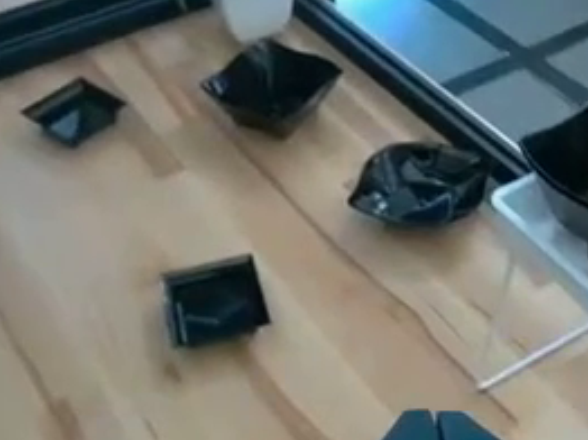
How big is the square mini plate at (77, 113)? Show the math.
Physical size ≈ 6.0 cm
Opposite edges: (45, 131), (108, 92)
Size in pixels = √((108 - 45)² + (131 - 92)²) = 74 px
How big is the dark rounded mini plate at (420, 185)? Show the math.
Physical size ≈ 9.0 cm
Opposite edges: (357, 185), (485, 185)
Size in pixels = 485 - 357 = 128 px
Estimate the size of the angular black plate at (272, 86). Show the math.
Physical size ≈ 8.0 cm
Opposite edges: (234, 120), (302, 51)
Size in pixels = √((302 - 234)² + (120 - 51)²) = 97 px
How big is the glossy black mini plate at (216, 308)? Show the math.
Physical size ≈ 6.1 cm
Opposite edges: (166, 313), (260, 291)
Size in pixels = √((260 - 166)² + (313 - 291)²) = 97 px
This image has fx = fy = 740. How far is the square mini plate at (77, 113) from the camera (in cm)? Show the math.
Distance = focal length · physical size / size in pixels = 740 · 6.0 / 74 = 60.0 cm
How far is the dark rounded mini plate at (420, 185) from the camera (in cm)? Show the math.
Distance = focal length · physical size / size in pixels = 740 · 9.0 / 128 = 52.0 cm
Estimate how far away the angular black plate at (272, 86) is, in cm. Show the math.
Distance = focal length · physical size / size in pixels = 740 · 8.0 / 97 = 61.0 cm
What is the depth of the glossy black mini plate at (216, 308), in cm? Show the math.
Distance = focal length · physical size / size in pixels = 740 · 6.1 / 97 = 46.5 cm
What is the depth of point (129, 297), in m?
0.49
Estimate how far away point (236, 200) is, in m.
0.54
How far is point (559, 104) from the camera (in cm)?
201.0
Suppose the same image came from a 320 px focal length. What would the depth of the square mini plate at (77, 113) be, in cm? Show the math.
Distance = focal length · physical size / size in pixels = 320 · 6.0 / 74 = 25.9 cm
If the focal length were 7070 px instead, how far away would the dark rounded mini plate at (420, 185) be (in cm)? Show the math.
Distance = focal length · physical size / size in pixels = 7070 · 9.0 / 128 = 497.1 cm
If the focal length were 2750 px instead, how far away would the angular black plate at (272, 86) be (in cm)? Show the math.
Distance = focal length · physical size / size in pixels = 2750 · 8.0 / 97 = 226.8 cm
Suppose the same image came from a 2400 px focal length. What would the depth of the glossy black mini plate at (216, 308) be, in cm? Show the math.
Distance = focal length · physical size / size in pixels = 2400 · 6.1 / 97 = 150.9 cm
